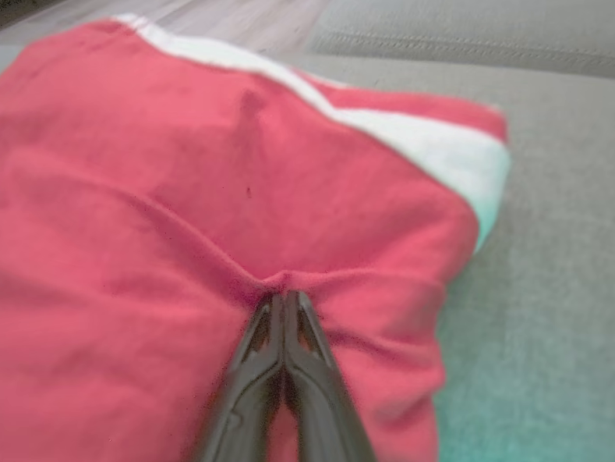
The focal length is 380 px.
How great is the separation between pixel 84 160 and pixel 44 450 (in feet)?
0.232

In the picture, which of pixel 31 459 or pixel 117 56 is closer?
pixel 31 459

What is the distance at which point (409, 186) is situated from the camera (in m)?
0.104

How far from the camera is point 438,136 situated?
11.5 centimetres

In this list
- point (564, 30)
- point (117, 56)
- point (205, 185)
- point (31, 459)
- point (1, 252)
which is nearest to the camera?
point (31, 459)

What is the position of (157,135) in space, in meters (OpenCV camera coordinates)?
(-0.040, -0.025, 0.103)

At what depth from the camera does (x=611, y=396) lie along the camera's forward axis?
9.6 centimetres

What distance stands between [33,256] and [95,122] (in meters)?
0.044

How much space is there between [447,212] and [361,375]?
47 mm

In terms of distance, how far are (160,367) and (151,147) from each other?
0.190 ft

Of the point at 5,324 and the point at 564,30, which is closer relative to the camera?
the point at 5,324

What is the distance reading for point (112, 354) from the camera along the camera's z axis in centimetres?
6.8

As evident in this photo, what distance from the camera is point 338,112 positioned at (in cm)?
12.2

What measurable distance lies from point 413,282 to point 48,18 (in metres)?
2.275

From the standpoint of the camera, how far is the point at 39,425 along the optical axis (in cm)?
5.8

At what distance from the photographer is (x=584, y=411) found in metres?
0.093

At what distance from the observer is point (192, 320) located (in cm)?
7.9

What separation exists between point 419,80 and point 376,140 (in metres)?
0.140

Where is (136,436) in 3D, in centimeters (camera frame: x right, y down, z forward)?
(-3.0, 3.6, 6.3)

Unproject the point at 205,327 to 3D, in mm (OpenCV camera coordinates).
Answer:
(-22, 20, 79)

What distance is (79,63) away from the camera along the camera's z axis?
0.126 meters

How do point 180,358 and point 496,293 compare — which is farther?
point 496,293

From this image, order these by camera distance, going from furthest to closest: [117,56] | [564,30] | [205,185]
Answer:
1. [564,30]
2. [117,56]
3. [205,185]
